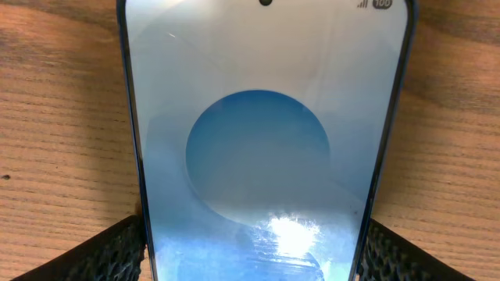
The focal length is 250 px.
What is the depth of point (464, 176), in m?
0.088
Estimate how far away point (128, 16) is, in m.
0.067
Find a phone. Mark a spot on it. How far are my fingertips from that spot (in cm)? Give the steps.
Where the fingertips would meet: at (249, 230), depth ≈ 9.5 cm
Phone: at (264, 77), depth ≈ 7.1 cm
Forward = object depth - fingertip depth = 7.1 - 9.5 = -2.4 cm
Right of the fingertips ≈ 0.4 cm
Down from the fingertips ≈ -5.1 cm
Total distance = √(forward² + right² + down²) = √((-2.4)² + 0.4² + (-5.1)²) = 5.7 cm
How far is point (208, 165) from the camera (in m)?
0.080
